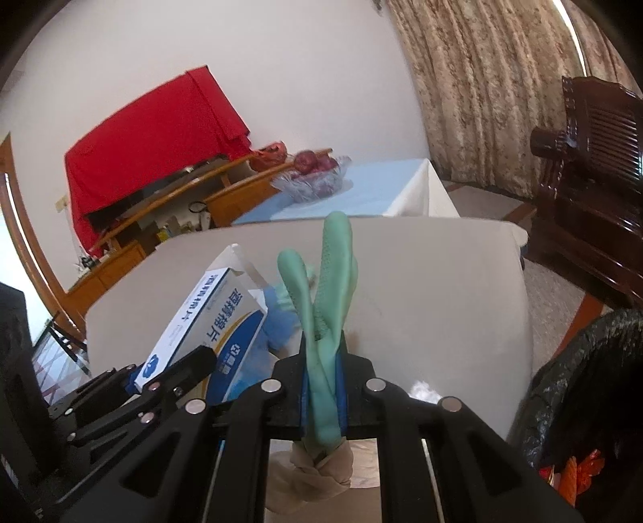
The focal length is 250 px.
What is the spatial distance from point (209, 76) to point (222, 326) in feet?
5.150

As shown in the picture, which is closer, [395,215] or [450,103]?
[395,215]

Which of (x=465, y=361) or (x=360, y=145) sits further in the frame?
(x=360, y=145)

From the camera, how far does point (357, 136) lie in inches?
72.56

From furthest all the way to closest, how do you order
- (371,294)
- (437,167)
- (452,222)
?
(437,167) > (452,222) > (371,294)

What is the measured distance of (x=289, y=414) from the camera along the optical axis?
6.5 cm

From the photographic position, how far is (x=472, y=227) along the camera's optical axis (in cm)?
35.2

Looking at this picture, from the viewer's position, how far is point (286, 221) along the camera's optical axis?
633 millimetres

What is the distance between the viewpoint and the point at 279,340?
0.270 metres

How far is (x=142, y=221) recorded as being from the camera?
1.425 meters

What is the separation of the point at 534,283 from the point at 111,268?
221.7 centimetres

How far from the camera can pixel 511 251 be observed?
0.278m

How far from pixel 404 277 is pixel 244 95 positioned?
1.770m

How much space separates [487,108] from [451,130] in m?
0.455

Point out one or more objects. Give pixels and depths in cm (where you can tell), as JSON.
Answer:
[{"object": "green glove", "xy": [327, 297], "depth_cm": 10.8}, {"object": "black-lined bin", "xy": [579, 378]}]

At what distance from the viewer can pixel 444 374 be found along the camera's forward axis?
0.599ft

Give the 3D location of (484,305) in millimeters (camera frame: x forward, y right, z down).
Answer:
(224, 176, 33)

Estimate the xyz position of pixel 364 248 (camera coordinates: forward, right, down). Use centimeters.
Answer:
(39.9, 6.9, -4.3)
